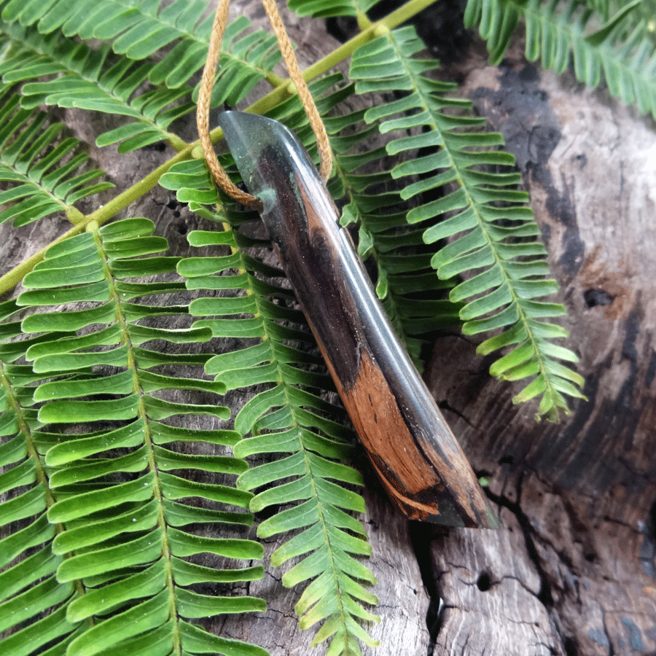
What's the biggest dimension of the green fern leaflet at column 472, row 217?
5.8 cm

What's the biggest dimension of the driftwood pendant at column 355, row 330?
6.1 cm

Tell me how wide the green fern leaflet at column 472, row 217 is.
1.5 cm

